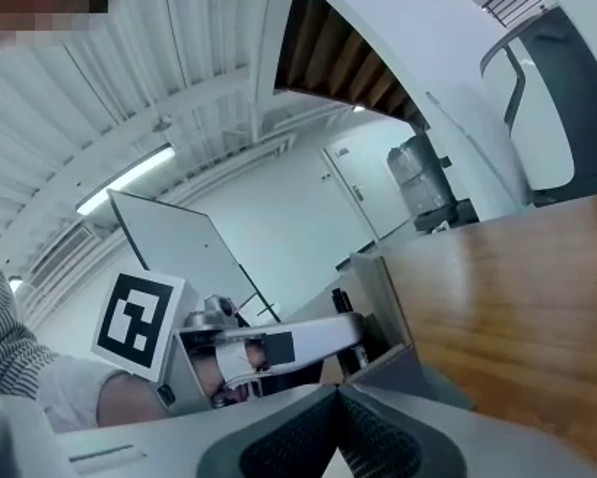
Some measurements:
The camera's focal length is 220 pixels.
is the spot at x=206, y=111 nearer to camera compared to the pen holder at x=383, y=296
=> No
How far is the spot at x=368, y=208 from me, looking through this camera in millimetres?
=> 3736mm
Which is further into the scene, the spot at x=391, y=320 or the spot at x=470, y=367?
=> The spot at x=470, y=367
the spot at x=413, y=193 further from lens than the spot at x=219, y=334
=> Yes
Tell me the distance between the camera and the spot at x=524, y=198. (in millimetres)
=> 924mm
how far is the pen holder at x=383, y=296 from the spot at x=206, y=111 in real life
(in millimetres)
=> 2922mm
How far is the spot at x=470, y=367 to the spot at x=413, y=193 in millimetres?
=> 2596mm
